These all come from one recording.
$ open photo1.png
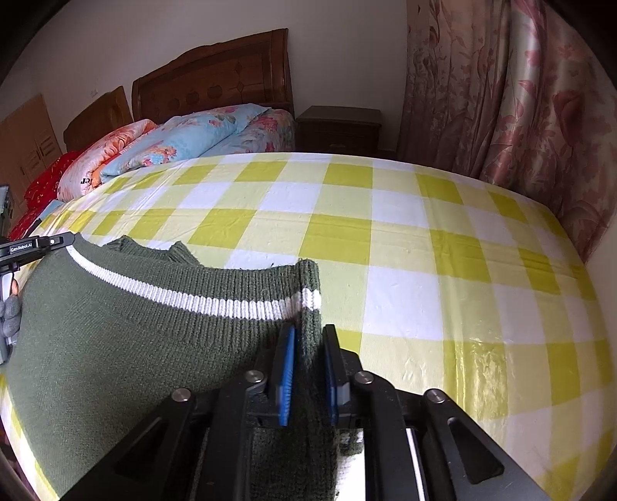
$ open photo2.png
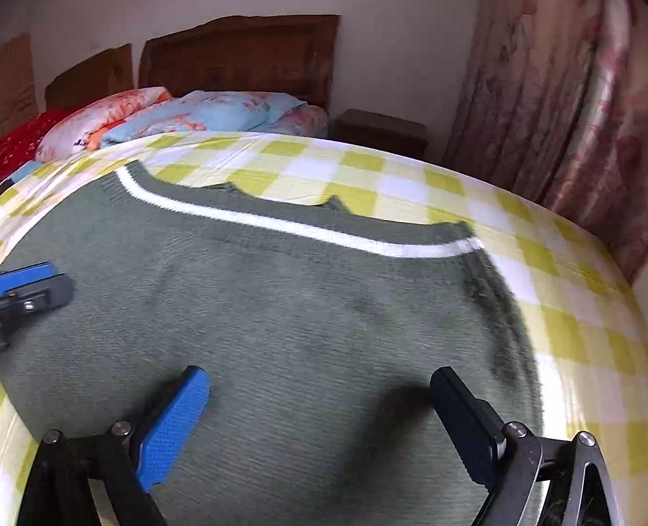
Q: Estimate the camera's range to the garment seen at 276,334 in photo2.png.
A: About 134mm.
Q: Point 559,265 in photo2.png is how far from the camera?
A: That's 255mm.
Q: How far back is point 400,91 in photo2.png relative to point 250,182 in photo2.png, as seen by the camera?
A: Point 400,91 in photo2.png sits 1098mm further back.
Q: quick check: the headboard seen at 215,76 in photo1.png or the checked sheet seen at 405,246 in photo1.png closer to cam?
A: The checked sheet is closest.
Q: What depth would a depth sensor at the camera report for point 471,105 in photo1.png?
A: It's 319mm away.
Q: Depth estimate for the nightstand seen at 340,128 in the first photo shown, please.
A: 1125mm from the camera.
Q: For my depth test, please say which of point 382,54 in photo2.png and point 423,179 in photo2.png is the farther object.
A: That's point 382,54 in photo2.png.
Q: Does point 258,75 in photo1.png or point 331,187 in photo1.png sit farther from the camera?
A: Probably point 258,75 in photo1.png.
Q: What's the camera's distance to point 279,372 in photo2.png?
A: Approximately 120mm.
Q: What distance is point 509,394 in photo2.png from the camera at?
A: Somewhere near 110mm.
